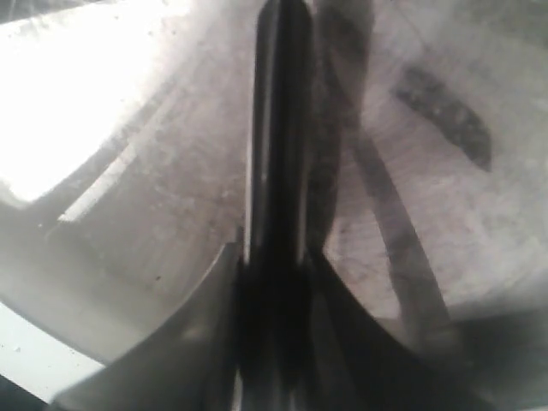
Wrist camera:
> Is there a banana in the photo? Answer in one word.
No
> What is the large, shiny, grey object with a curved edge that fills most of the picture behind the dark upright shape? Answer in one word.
Plate
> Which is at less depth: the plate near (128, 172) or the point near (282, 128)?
the point near (282, 128)
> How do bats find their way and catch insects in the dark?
Most insect-eating bats make high-pitched sounds and listen for the echoes.
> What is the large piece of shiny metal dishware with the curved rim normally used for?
It is normally used for holding or serving food.
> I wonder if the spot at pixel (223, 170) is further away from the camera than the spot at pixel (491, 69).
yes
